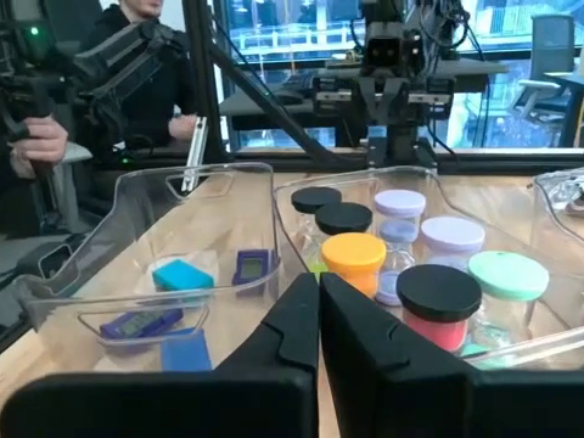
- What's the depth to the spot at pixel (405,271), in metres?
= 0.236
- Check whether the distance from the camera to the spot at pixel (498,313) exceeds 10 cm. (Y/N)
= Y
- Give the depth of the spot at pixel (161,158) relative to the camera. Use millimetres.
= 836
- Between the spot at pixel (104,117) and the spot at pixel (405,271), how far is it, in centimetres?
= 77.0
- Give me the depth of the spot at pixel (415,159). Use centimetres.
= 70.2
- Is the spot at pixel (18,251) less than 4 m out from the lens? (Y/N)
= Y
